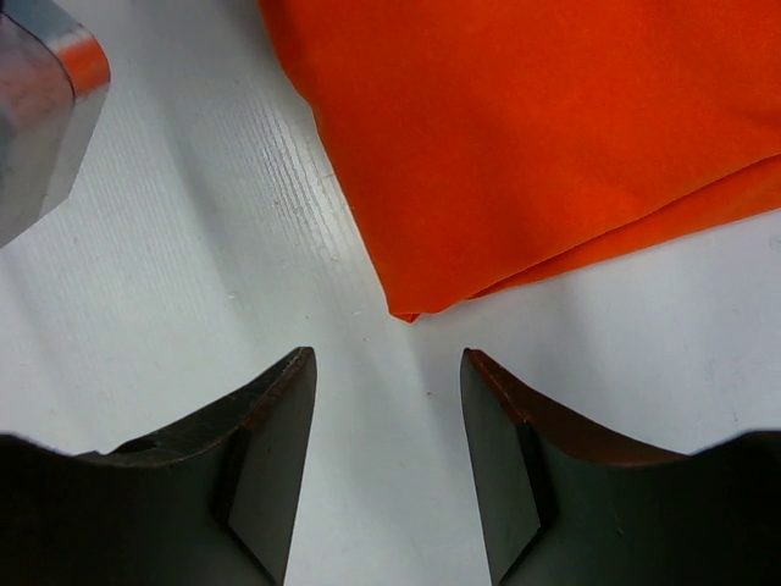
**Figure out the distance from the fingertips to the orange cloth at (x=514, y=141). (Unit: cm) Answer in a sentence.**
Distance from the claw tips to the orange cloth is estimated at 9 cm.

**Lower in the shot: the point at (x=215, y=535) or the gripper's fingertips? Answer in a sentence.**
The point at (x=215, y=535) is lower in the shot.

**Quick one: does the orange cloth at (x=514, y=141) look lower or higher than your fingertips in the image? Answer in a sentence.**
In the image, the orange cloth at (x=514, y=141) appears higher than the fingertips.

